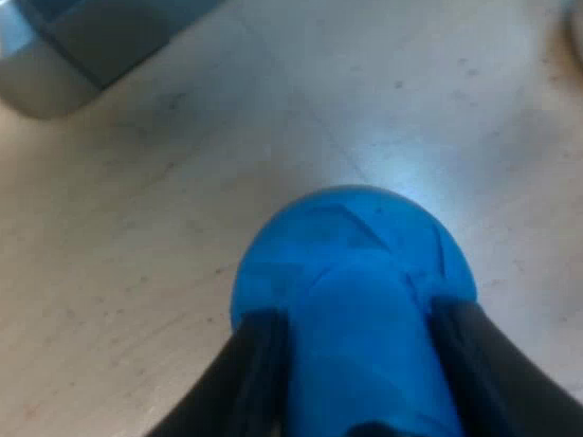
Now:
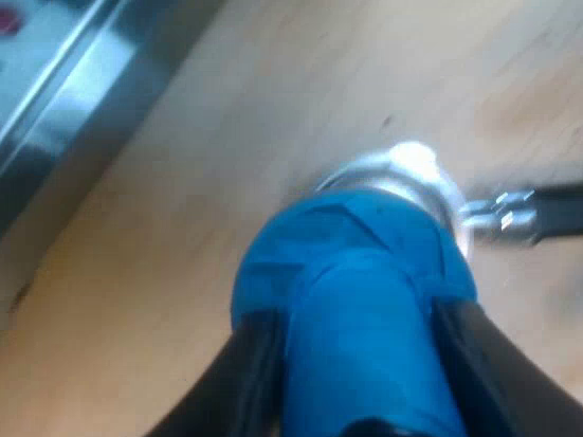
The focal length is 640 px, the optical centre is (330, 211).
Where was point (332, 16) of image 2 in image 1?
out of view
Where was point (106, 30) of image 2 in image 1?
out of view
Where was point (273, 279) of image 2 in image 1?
moved
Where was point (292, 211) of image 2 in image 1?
moved
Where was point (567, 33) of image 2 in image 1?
out of view
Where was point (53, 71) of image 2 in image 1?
out of view
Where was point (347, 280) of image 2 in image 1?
moved
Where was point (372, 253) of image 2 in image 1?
moved
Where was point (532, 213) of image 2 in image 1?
out of view
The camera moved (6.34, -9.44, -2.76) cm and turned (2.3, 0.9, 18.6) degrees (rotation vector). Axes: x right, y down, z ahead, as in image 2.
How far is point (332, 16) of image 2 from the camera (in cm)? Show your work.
Same point in image 1: out of view, so can't triangulate
Depth by eye ≈ 25.2 cm
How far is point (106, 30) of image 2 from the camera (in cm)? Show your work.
Same point in image 1: out of view, so can't triangulate
Depth by eye ≈ 18.8 cm
